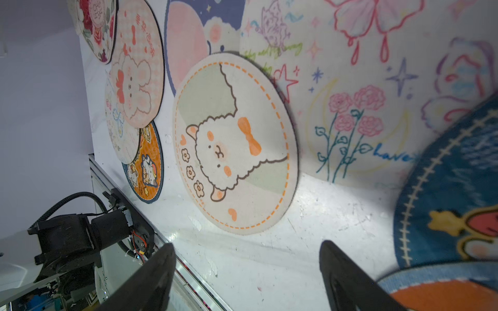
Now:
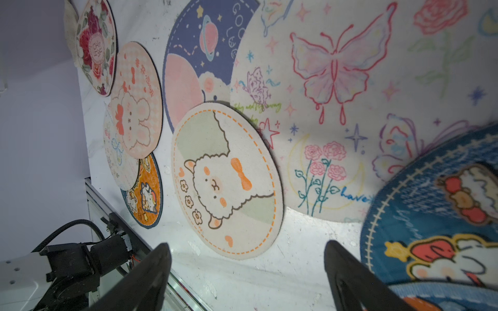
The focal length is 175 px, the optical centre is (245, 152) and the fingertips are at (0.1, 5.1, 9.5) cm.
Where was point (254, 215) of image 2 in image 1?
[262, 184]
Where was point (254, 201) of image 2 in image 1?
[263, 167]
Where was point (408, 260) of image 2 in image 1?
[461, 234]
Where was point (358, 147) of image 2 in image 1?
[403, 90]
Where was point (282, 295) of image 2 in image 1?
[290, 275]
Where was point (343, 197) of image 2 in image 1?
[376, 157]
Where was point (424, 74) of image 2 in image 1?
out of view
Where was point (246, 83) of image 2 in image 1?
[260, 23]
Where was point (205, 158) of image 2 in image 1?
[209, 121]
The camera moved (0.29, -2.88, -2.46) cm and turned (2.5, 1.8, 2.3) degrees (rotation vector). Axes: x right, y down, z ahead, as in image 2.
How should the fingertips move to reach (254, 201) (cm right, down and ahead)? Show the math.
Match in image 1: (263, 167)
Lens distortion: small, but non-square pixels can throw off triangulation
Depth by eye: about 18.9 cm
Right of the camera: about 0.9 cm
Down from the camera: about 4.9 cm
Offset = (right, down, depth) - fingertips = (0.9, 4.9, 18.9) - (0.1, 5.1, 9.5) = (0.8, -0.2, 9.4) cm
Between the fingers? no
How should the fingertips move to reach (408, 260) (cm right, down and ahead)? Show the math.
Match in image 1: (461, 234)
Lens distortion: small
Without the rotation = (461, 234) rotated by (-2.5, -1.8, -2.3) degrees = (455, 232)
Parallax in x = 455 - 408 = 47 px
Pixels from centre = 455 - 245 = 210 px
Depth = (focal length * move right - pixels from centre * move ahead) / parallax = (175 * 0.29 - 210 * (-2.46)) / 47 = (50.75 - (-516.6)) / 47 = 567.35 / 47 = 12.1 cm
Right of the camera: about 11.3 cm
Down from the camera: about 7.0 cm
Offset = (right, down, depth) - fingertips = (11.3, 7.0, 12.1) - (0.1, 5.1, 9.5) = (11.2, 1.9, 2.6) cm
Between the fingers? no
